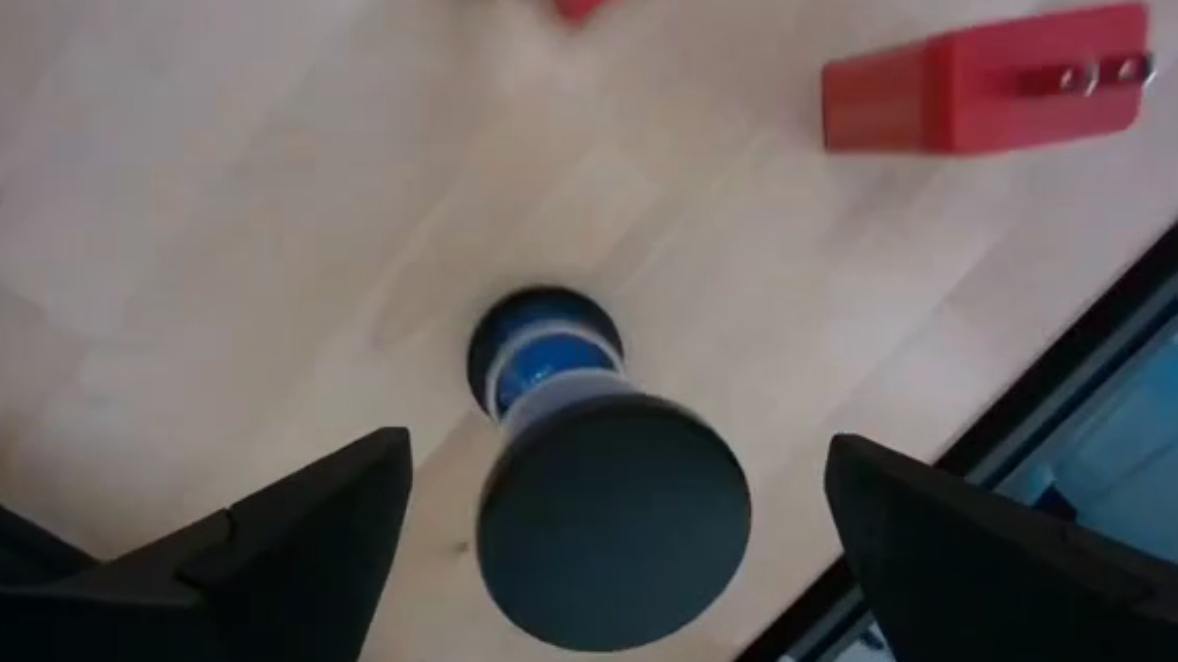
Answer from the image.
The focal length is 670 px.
Hey, how wide's the red block at (1026, 81)?
0.026 m.
What's the depth of the red block at (1026, 81) in this frame?
a: 0.085 m b: 0.030 m c: 0.142 m d: 0.051 m
c: 0.142 m
